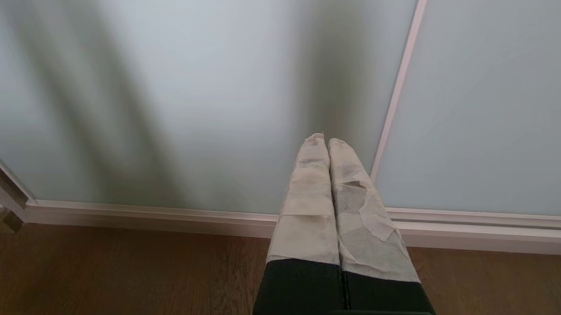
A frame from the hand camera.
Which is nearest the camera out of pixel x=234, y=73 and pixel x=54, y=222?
pixel x=234, y=73
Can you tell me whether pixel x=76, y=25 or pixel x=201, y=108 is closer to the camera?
pixel x=76, y=25
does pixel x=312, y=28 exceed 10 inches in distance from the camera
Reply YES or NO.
YES
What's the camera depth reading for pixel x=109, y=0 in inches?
19.3
